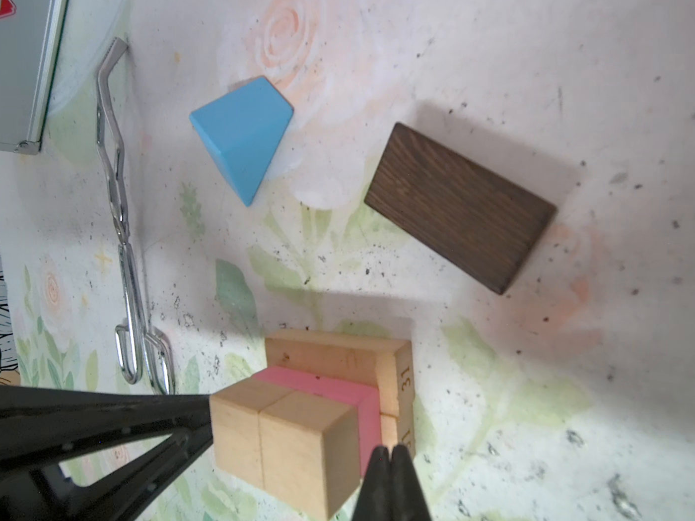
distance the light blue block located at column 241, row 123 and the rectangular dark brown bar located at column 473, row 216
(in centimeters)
approx 11.3 centimeters
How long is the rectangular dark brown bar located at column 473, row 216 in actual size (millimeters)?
That's around 59 millimeters.
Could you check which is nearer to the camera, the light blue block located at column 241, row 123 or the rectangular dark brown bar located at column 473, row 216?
The rectangular dark brown bar is nearer the lens.
